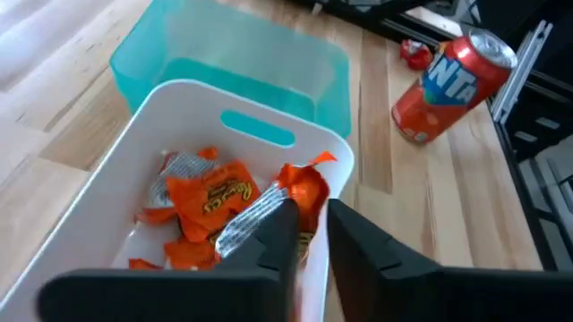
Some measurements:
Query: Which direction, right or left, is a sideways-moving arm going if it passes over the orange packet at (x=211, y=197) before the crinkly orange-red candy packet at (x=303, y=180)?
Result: right
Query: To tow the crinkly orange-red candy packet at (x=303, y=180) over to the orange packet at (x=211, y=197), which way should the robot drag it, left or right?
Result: left
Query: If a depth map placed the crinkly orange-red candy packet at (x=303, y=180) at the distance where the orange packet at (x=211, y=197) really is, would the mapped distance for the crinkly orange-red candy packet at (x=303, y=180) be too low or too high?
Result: too high
